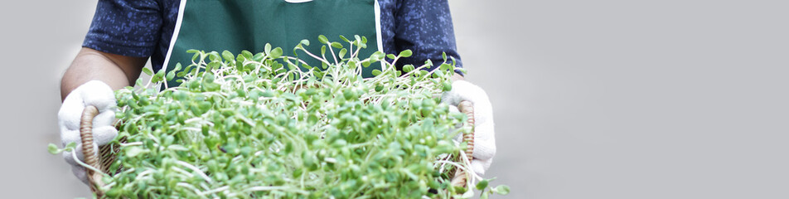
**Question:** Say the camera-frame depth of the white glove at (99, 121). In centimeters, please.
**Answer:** The white glove at (99, 121) sits about 87.6 centimeters away.

